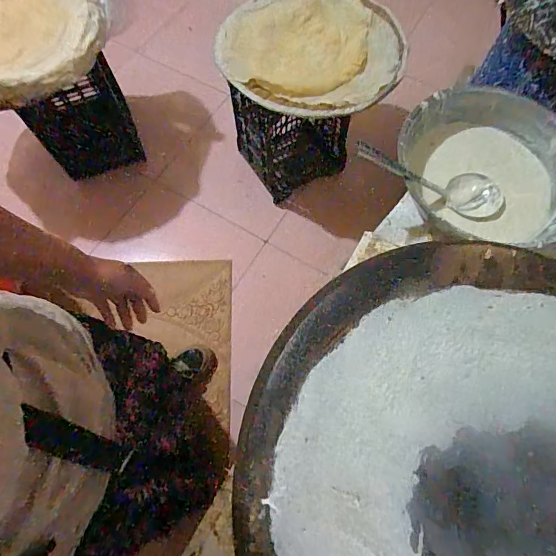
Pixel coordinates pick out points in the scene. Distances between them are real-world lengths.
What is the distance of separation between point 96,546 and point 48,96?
1.040 m

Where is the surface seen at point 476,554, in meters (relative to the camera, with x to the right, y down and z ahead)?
(0.186, 0.256, 0.403)

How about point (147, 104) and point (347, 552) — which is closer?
point (347, 552)

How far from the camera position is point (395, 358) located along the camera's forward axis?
1.572 ft

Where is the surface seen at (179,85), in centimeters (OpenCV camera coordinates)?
(-46.2, -90.3, 192.9)

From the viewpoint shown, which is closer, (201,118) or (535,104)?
(535,104)

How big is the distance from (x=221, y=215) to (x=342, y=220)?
18.29 inches

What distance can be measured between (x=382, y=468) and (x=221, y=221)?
1284mm

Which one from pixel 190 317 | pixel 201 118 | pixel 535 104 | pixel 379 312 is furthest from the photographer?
pixel 201 118

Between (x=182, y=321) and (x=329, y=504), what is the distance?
3.398 feet

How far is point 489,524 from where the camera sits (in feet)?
1.352

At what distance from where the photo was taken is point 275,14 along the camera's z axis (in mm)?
1271

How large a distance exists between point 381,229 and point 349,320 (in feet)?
1.342

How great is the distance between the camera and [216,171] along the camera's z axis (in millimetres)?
1656

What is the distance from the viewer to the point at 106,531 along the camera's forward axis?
824mm

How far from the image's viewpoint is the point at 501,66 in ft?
2.905

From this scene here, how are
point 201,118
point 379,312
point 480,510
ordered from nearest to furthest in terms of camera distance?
1. point 480,510
2. point 379,312
3. point 201,118

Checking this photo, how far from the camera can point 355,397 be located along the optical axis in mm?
465

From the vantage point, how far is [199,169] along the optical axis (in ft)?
5.425

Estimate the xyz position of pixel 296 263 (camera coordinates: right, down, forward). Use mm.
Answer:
(69, -56, 1520)

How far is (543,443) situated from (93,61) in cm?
134.4

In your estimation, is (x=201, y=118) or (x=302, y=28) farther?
(x=201, y=118)

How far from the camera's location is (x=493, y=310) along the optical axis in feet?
1.608
